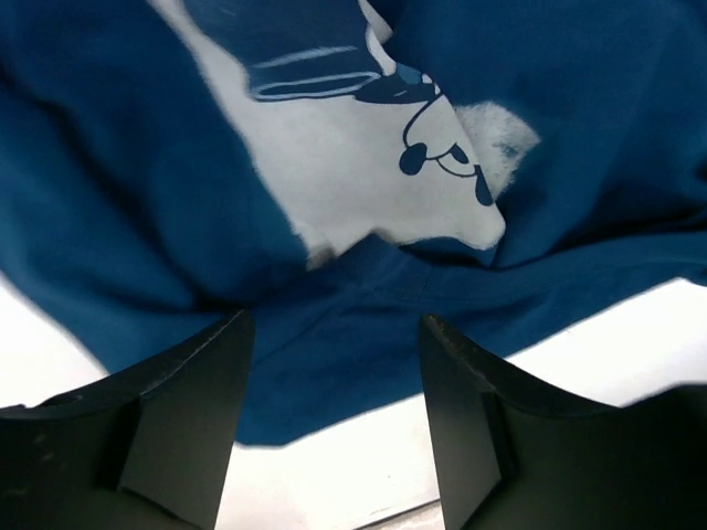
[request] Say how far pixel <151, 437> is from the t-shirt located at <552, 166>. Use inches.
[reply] About 7.3 in
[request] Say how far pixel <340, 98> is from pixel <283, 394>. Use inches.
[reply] About 5.8 in
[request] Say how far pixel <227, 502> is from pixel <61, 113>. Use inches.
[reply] About 9.9 in
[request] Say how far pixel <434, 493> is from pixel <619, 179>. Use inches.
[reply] About 9.4 in
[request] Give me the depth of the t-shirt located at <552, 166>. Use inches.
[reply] About 7.4 in
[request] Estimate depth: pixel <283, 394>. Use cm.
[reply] About 22.1 cm
